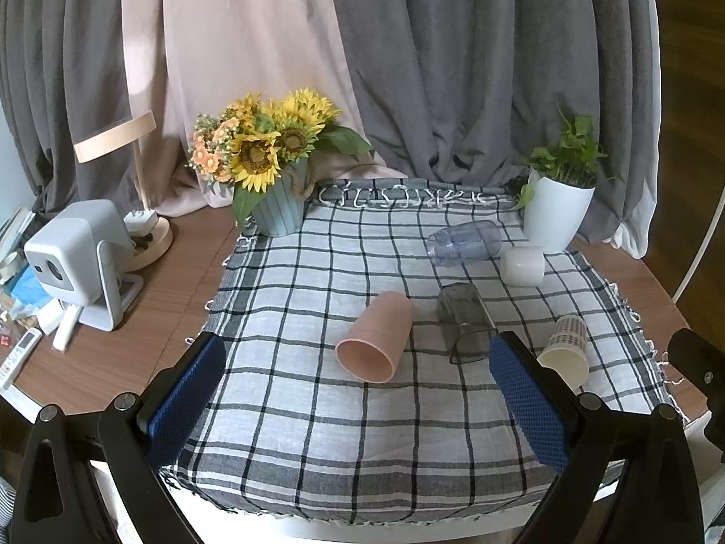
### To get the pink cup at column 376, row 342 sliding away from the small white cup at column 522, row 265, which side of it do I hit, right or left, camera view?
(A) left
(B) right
B

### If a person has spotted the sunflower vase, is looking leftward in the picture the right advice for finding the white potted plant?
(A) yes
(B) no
B

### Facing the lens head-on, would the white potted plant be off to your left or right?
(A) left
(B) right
A

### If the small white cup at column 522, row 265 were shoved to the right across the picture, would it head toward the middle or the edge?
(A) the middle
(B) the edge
B

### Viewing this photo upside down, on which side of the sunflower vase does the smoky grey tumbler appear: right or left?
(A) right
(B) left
B

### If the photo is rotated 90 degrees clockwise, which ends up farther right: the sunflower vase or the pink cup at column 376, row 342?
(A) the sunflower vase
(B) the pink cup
A

